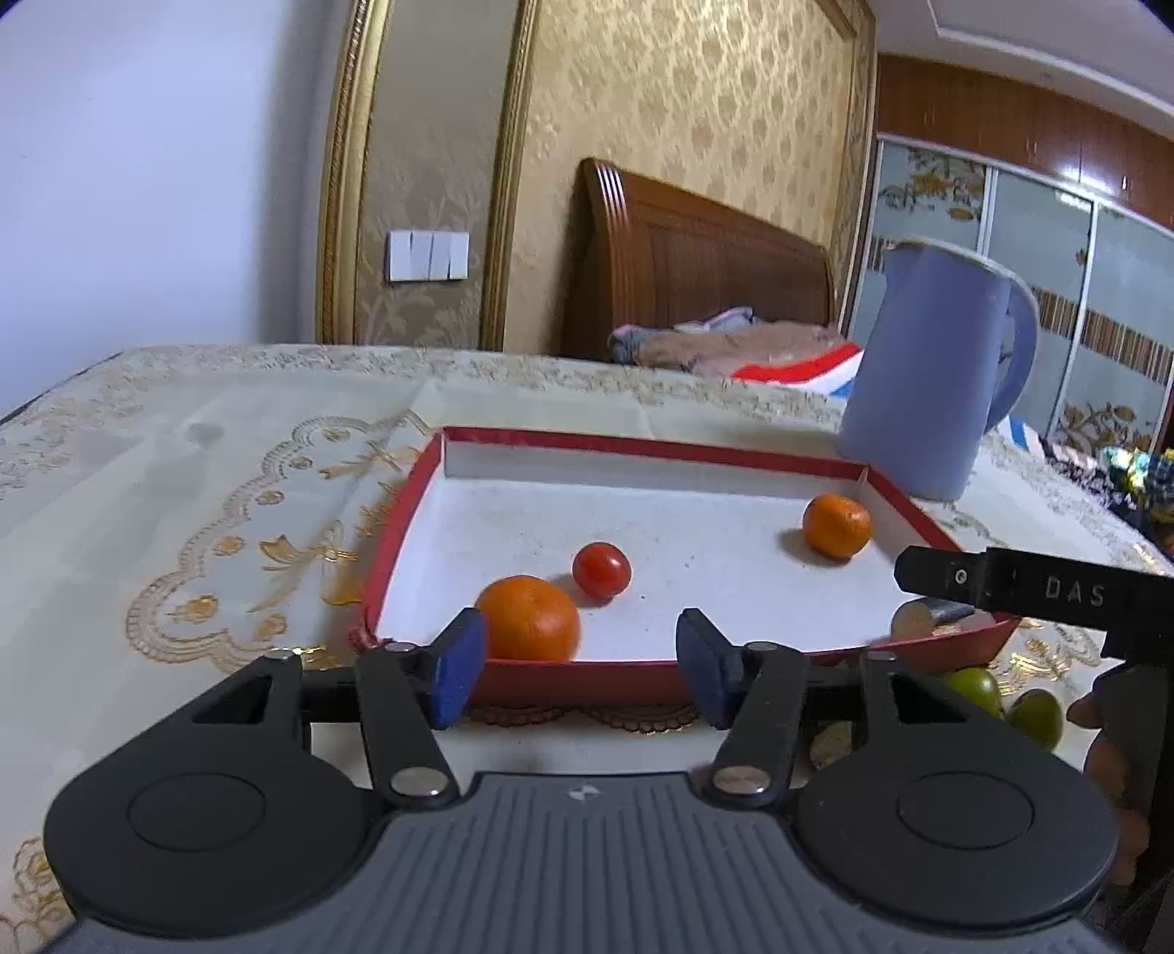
Nearer to camera: the tall blue kettle seen at (923, 402), or the bed headboard seen at (670, 256)?
The tall blue kettle
How much jaw opening does the small red tomato seen at (601, 568) require?
1.1 inches
